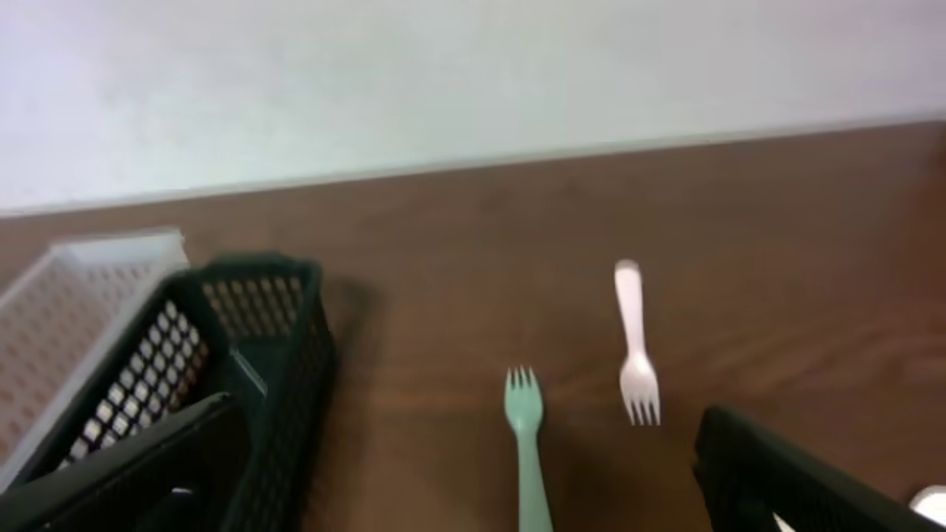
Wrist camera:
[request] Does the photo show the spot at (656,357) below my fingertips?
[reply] No
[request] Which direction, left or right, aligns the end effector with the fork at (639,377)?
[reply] Right
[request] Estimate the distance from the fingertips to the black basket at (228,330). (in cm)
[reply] 35.8 cm
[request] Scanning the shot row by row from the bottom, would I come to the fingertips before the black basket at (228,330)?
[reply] Yes
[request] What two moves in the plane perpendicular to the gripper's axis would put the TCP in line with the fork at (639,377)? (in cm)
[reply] 12.0 cm to the right, 14.4 cm down
